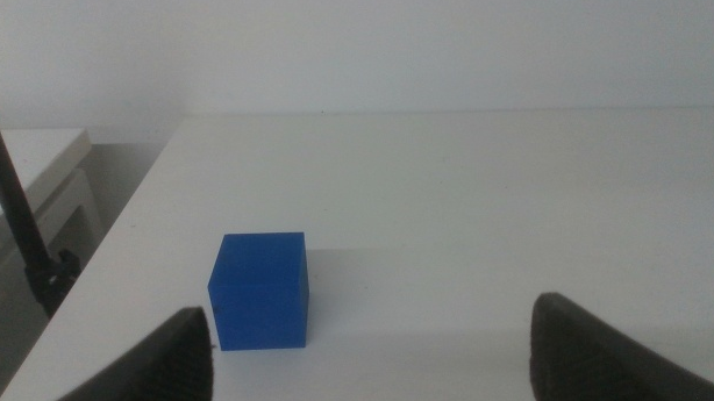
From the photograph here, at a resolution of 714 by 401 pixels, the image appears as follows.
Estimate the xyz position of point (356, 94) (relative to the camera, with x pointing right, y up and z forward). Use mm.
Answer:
(-1, 125, 622)

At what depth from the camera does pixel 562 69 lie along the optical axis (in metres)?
0.600

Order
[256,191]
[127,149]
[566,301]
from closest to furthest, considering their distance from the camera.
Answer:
[566,301] < [256,191] < [127,149]

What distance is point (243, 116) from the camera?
25.31 inches

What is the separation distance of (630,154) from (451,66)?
211mm

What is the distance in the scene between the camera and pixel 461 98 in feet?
2.038

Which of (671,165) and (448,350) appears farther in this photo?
(671,165)

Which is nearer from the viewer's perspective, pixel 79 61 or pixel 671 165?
pixel 671 165

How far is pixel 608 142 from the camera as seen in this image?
0.547 m

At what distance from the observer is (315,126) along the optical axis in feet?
2.008

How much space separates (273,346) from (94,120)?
1.516 ft

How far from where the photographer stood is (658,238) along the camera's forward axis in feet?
1.316

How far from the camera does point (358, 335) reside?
1.073 ft

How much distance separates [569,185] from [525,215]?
0.072 metres

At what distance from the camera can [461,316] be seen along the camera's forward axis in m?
0.338

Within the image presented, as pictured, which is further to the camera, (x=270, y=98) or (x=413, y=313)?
(x=270, y=98)

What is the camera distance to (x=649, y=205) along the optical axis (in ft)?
1.450

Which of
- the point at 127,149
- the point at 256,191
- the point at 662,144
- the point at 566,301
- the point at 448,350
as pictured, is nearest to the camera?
the point at 566,301

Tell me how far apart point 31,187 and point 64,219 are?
3.16 inches

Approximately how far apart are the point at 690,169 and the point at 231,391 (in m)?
0.452

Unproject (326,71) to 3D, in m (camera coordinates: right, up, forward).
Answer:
(-0.035, 0.149, 0.609)

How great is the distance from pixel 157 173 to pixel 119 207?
9.03 inches

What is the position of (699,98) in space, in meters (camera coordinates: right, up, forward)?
(0.400, 0.120, 0.614)
